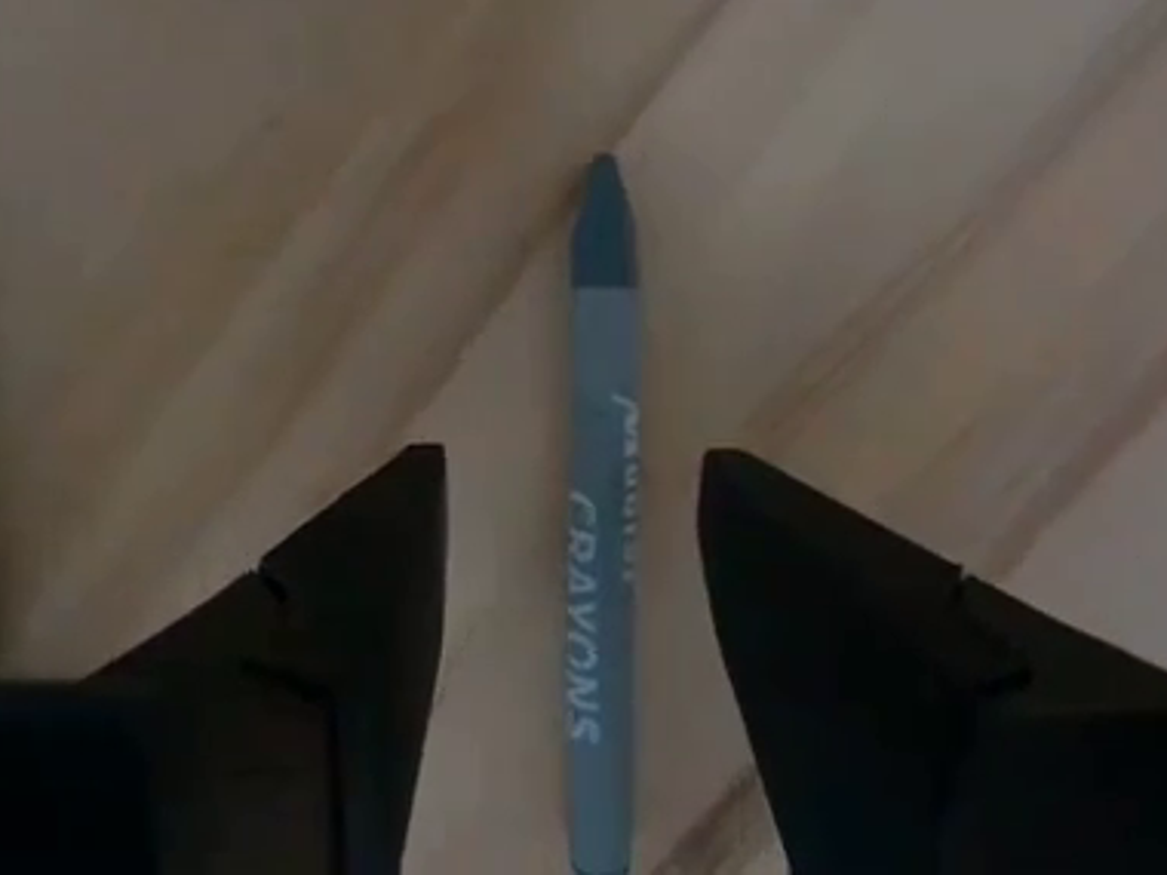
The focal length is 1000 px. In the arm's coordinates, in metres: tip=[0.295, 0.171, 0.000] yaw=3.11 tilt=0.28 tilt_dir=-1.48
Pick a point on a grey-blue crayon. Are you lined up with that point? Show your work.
Grey-blue crayon: pixel (606, 508)
Spot straight below the gripper: (589, 489)
Offset right in the picture ≈ 0.002 m
Offset up in the picture ≈ -0.002 m
Picture right, in the arm's axes = (cos(yaw), sin(yaw)) = (cos(3.11), sin(3.11)) = (-1.000, 0.032)
Picture up, in the arm's axes = (-sin(yaw), cos(yaw)) = (-0.032, -1.000)
Move = offset right × picture right + offset up × picture up = 0.002 × (-1.000, 0.032) + (-0.002) × (-0.032, -1.000) = (-0.002, 0.002) m
Target = tip + move = (0.295, 0.171) + (-0.002, 0.002) = (0.293, 0.173) m
Length of the move = √((-0.002)² + 0.002²) = 0.003 m
Lined up (within 0.02 m)? 0.003 < 0.02, so yes
